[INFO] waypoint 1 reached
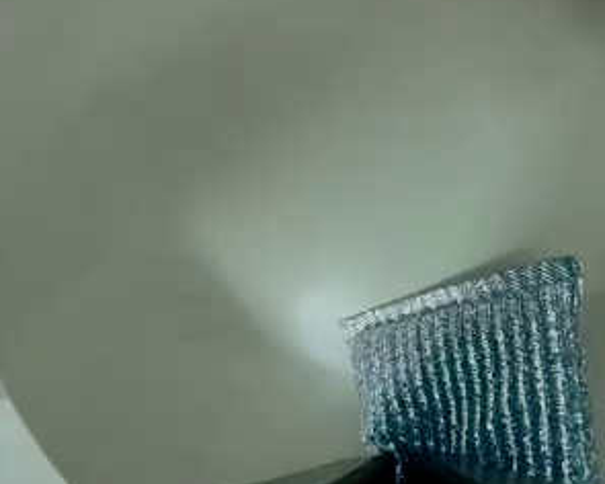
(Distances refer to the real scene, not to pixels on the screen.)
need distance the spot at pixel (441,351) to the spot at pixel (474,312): ~1.9 cm
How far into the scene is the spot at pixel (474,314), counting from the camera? ~9.7 cm
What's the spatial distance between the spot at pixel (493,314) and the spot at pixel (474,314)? ~0.7 cm
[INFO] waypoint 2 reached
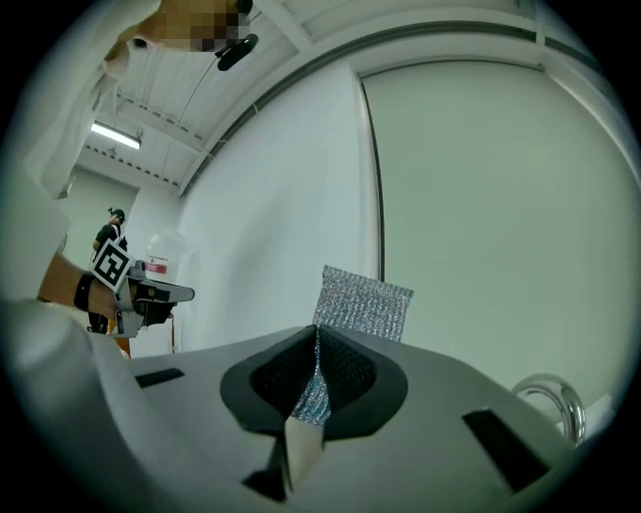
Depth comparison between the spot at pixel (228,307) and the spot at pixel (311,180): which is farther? the spot at pixel (228,307)
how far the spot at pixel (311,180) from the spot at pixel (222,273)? ~53.7 cm
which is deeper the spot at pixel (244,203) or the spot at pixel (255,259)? the spot at pixel (244,203)
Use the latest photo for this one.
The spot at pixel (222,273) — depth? ~59.8 cm
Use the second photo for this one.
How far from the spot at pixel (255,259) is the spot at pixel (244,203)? ~31.6 cm
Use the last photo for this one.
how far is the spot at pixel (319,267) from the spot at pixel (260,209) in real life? ~35.4 cm
